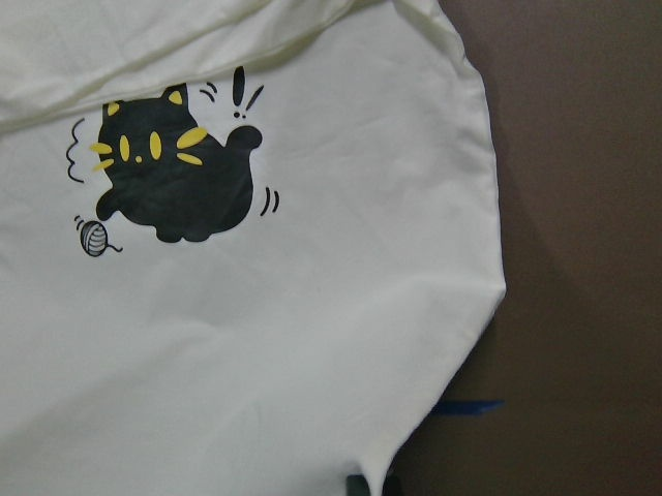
camera range gap point [150, 199] over point [347, 307] ... 2 inches
camera range gap point [77, 43] over point [448, 312] ... 3 inches
the shirt at [259, 331] camera depth ... 13 inches
sensor-to-point [220, 135] distance ... 14 inches
point [142, 435] z-depth ... 14 inches
